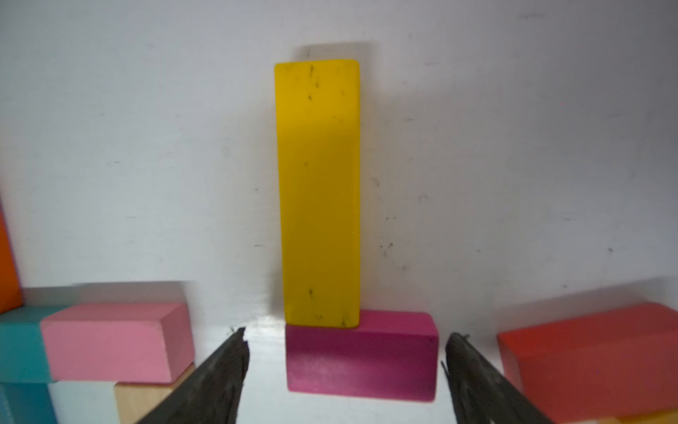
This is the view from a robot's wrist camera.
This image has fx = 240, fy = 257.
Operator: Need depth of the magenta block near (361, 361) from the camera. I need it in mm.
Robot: Its depth is about 96 mm.
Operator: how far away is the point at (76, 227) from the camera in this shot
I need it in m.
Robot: That's 0.113 m.
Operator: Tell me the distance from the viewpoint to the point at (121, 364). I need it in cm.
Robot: Looks like 10.5 cm.
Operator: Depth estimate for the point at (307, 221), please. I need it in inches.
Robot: Roughly 3.6 in.
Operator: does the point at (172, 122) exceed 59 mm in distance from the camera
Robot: Yes
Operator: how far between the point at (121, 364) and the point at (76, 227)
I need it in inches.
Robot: ~2.5 in
